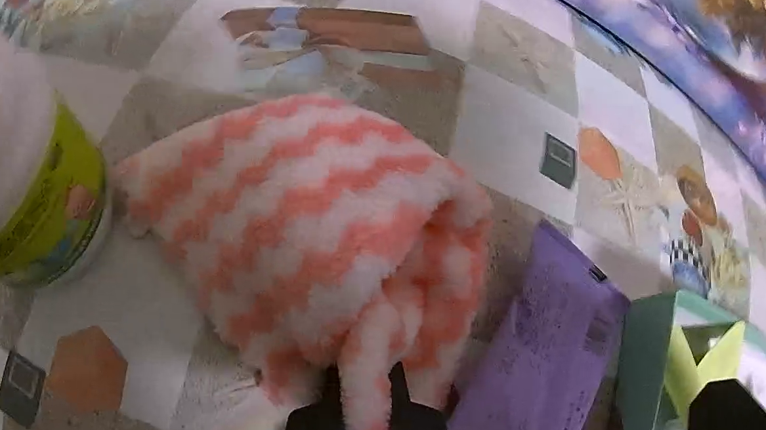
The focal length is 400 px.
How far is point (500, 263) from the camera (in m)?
0.147
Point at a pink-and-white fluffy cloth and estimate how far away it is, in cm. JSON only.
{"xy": [325, 239], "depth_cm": 9.3}
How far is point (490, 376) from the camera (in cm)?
12.9
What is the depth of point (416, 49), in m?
0.162
